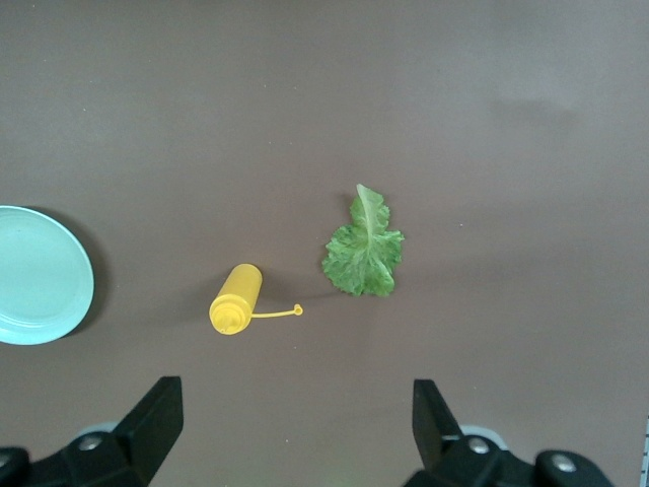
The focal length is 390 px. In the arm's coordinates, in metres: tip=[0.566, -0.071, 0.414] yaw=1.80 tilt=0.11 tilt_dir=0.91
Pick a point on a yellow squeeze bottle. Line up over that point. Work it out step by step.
Yellow squeeze bottle: at (233, 306)
Where the gripper would land: (297, 229)
Error right in the image ≈ -0.069 m
Error up in the image ≈ -0.056 m
Image right, in the arm's axes = (cos(yaw), sin(yaw)) = (cos(1.80), sin(1.80)) = (-0.227, 0.974)
Image up, in the arm's axes = (-sin(yaw), cos(yaw)) = (-0.974, -0.227)
Move = error right * image right + error up * image up = -0.069 * (-0.227, 0.974) + (-0.056) * (-0.974, -0.227) = (0.070, -0.054) m
Target = tip + move = (0.566, -0.071) + (0.070, -0.054) = (0.636, -0.125) m
Distance to move = sqrt(0.070^2 + (-0.054)^2) = 0.088 m
Lined up already (within 0.02 m)? 0.088 >= 0.02, so no
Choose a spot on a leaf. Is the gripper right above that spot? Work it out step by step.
Leaf: at (361, 261)
Where the gripper would land: (297, 229)
Error right in the image ≈ 0.092 m
Error up in the image ≈ -0.045 m
Image right, in the arm's axes = (cos(yaw), sin(yaw)) = (cos(1.80), sin(1.80)) = (-0.227, 0.974)
Image up, in the arm's axes = (-sin(yaw), cos(yaw)) = (-0.974, -0.227)
Move = error right * image right + error up * image up = 0.092 * (-0.227, 0.974) + (-0.045) * (-0.974, -0.227) = (0.023, 0.100) m
Target = tip + move = (0.566, -0.071) + (0.023, 0.100) = (0.589, 0.029) m
Distance to move = sqrt(0.023^2 + 0.100^2) = 0.103 m
Lined up (within 0.02 m)? 0.103 >= 0.02, so no
